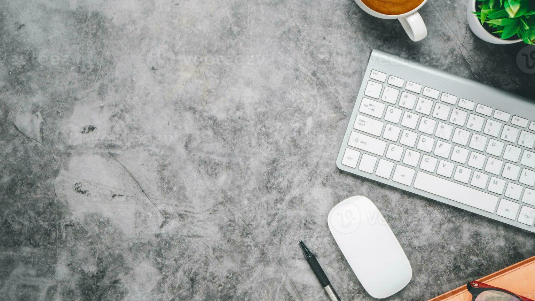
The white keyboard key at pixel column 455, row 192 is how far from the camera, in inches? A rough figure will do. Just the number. 18
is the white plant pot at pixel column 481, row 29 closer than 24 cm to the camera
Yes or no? No
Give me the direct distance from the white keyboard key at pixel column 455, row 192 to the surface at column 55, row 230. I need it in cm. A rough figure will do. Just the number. 44
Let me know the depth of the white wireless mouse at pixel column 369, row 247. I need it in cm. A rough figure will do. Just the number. 46
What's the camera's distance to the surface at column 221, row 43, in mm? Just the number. 485
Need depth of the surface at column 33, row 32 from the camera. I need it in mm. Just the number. 488
